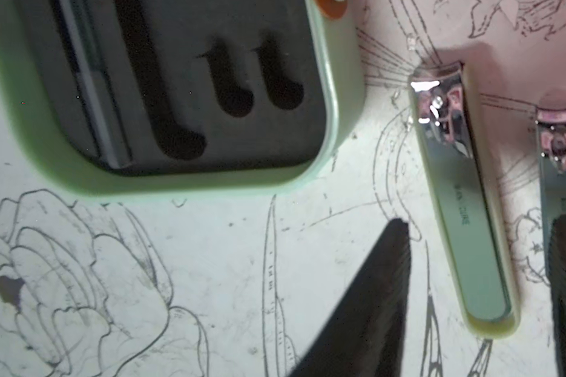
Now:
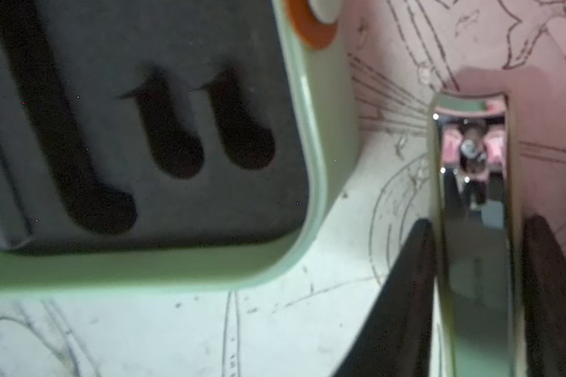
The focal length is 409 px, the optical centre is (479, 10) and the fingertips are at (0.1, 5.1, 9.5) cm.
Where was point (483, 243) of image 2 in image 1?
[460, 174]
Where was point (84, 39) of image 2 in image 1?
[171, 17]
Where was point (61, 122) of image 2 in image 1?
[153, 78]
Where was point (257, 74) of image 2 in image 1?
[291, 41]
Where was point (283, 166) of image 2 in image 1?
[308, 107]
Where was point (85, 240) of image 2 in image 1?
[169, 164]
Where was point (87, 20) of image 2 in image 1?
[173, 3]
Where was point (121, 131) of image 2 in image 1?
[195, 83]
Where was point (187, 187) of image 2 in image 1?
[241, 123]
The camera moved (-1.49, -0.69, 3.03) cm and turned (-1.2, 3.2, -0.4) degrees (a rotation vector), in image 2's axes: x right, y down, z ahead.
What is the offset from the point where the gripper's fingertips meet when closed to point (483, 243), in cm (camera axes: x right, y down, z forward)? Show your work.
In image 1: (460, 174)
Lens distortion: small
Without the rotation = (460, 174) rotated by (1.2, -3.2, 0.4) degrees = (436, 165)
Parallax in y = 165 - 243 = -78 px
Pixels from centre = 165 - 10 = 155 px
Depth = (focal length * move down - pixels from centre * move ahead) / parallax = (409 * (-0.69) - 155 * 3.03) / (-78) = (-282.21 - 469.65) / (-78) = -751.86 / (-78) = 9.6 cm
Right of the camera ≈ 0.1 cm
Down from the camera ≈ 5.1 cm
From the fingertips = (right, down, depth) - fingertips = (0.1, 5.1, 9.6) - (0.1, 5.1, 9.5) = (0.0, 0.0, 0.1) cm
Is that point where the fingertips would close? yes
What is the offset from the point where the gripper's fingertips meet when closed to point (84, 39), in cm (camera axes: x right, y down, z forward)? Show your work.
In image 1: (171, 17)
Lens distortion: small
Without the rotation = (171, 17) rotated by (1.2, -3.2, 0.4) degrees = (134, 6)
Parallax in x = 134 - 84 = 50 px
Pixels from centre = 134 - 479 = -345 px
Depth = (focal length * move right - pixels from centre * move ahead) / parallax = (409 * (-1.49) - (-345) * 3.03) / 50 = (-609.41 - (-1045.35)) / 50 = 435.94 / 50 = 8.7 cm
Right of the camera = (x - centre x) * depth / focal length = (84 - 479) * 8.7 / 409 = -8.4 cm
Down from the camera = (y - centre y) * depth / focal length = (39 - 10) * 8.7 / 409 = 0.6 cm
From the fingertips = (right, down, depth) - fingertips = (-8.4, 0.6, 8.7) - (0.1, 5.1, 9.5) = (-8.5, -4.5, -0.8) cm
Is that point where the fingertips would close? no
